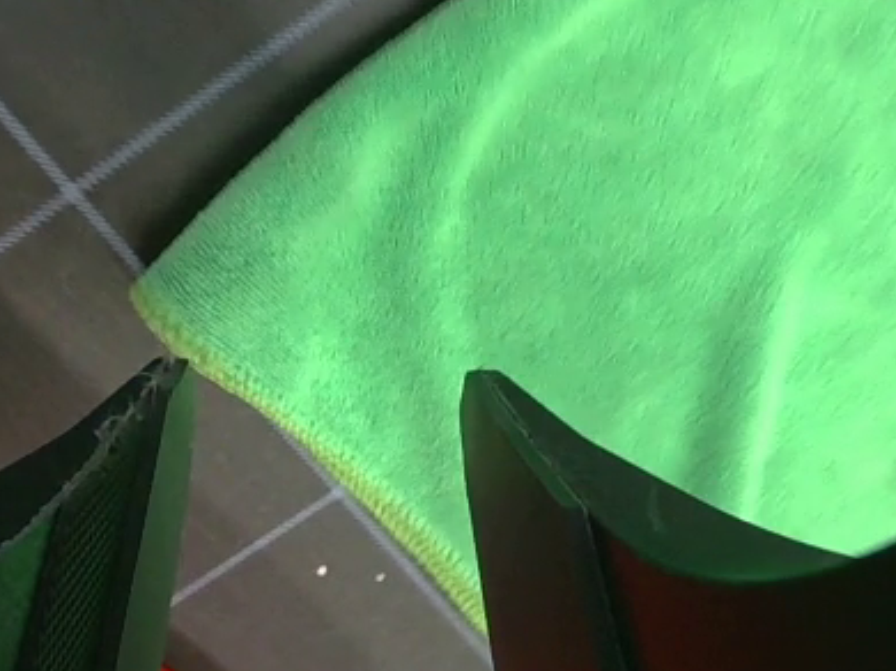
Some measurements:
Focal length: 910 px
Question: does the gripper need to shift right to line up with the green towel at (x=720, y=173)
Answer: Yes.

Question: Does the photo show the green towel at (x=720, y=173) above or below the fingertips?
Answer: Above.

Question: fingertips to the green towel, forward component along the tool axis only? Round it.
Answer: Approximately 8cm.

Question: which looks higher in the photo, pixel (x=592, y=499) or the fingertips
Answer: The fingertips.

